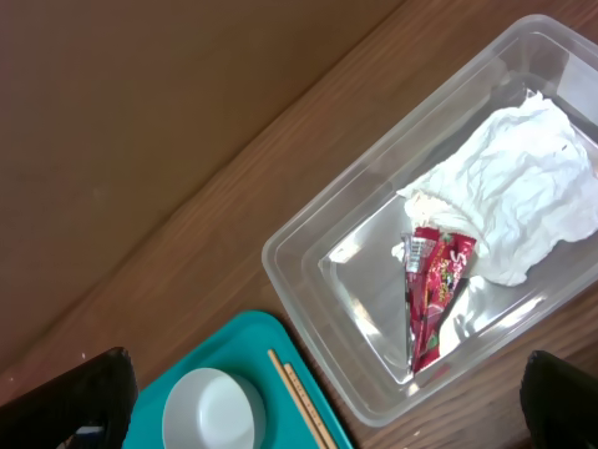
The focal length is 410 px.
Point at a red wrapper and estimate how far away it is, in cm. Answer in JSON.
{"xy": [439, 251], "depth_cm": 36.5}
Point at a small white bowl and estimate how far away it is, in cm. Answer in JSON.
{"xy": [214, 417], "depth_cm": 47.8}
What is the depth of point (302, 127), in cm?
51.5
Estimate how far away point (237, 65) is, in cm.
43.6
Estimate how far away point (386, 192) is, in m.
0.442
